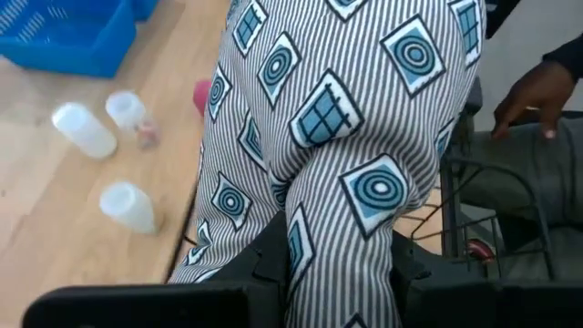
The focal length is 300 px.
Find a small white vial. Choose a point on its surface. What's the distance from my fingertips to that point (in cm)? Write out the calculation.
Where the fingertips would meet: pixel (321, 218), depth: about 11.0 cm
Small white vial: pixel (76, 122), depth: about 29.4 cm
Ahead = object depth - fingertip depth = 29.4 - 11.0 = 18.4 cm
Right of the fingertips: about -23.0 cm
Down from the fingertips: about -6.4 cm
Straight-line distance = sqrt(ahead^2 + right^2 + down^2) = sqrt(18.4^2 + (-23.0)^2 + (-6.4)^2) = 30.1 cm
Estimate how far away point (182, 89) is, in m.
0.372
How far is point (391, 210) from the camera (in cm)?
7.7
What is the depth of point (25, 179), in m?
0.306
